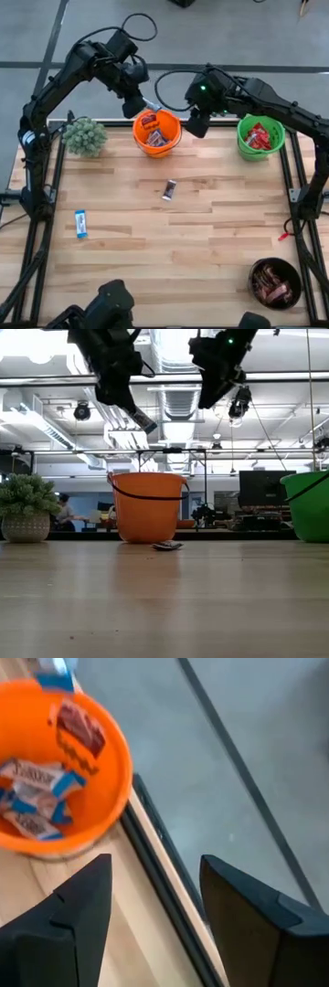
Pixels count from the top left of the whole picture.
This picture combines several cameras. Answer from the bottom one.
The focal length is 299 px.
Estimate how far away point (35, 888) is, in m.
0.362
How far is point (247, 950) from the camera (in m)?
0.072
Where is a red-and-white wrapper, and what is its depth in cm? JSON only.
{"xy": [81, 733], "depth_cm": 33.5}
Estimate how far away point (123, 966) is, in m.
0.371
